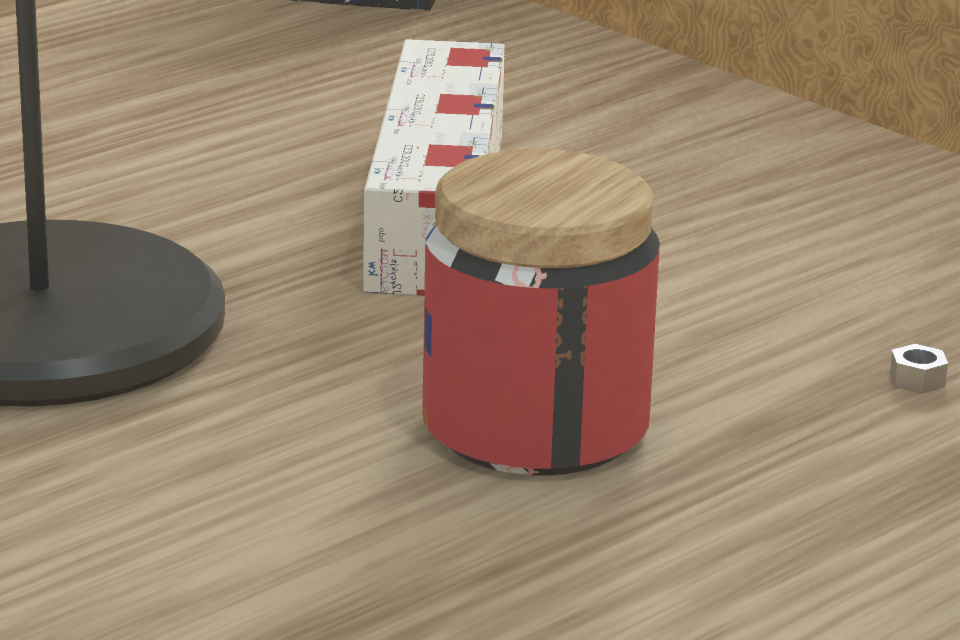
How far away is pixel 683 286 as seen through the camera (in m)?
1.109

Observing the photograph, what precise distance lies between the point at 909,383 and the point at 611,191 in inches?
6.11

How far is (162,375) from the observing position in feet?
3.322

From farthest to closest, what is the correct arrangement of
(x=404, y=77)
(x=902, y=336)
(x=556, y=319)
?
(x=404, y=77), (x=902, y=336), (x=556, y=319)

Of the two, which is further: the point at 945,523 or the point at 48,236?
the point at 48,236

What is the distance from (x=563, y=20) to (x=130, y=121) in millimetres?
258

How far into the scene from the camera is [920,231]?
1.166 metres

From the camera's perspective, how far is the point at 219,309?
3.432 ft

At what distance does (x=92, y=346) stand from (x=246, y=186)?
20.5 centimetres

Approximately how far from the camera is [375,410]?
3.289 feet

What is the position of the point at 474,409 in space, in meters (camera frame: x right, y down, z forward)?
(-0.002, 0.031, 0.950)

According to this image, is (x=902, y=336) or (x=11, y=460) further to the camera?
(x=902, y=336)

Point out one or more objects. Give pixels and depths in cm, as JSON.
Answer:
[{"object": "nut", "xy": [918, 368], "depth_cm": 102.3}, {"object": "box", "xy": [421, 147], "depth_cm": 111.6}]

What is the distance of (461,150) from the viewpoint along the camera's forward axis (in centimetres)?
111.5

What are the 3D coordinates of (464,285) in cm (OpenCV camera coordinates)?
(-0.5, -1.2, 93.4)

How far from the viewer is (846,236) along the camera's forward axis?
1160 millimetres

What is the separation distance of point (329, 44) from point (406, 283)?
0.988 feet

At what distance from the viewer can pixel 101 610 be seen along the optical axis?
871 millimetres
